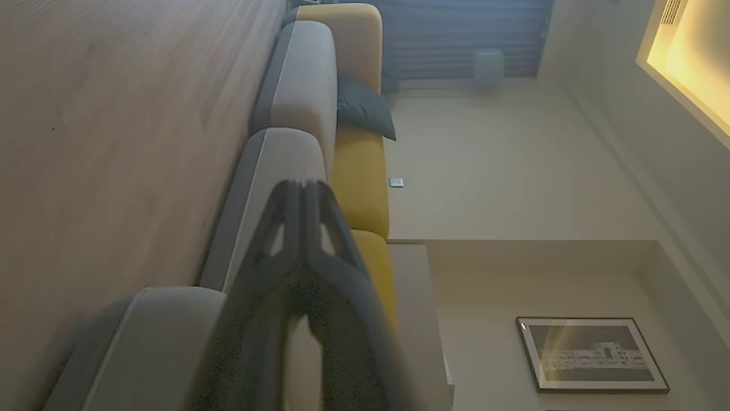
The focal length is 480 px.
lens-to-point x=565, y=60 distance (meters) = 3.72
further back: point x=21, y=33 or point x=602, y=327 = point x=602, y=327
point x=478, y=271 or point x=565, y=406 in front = point x=565, y=406
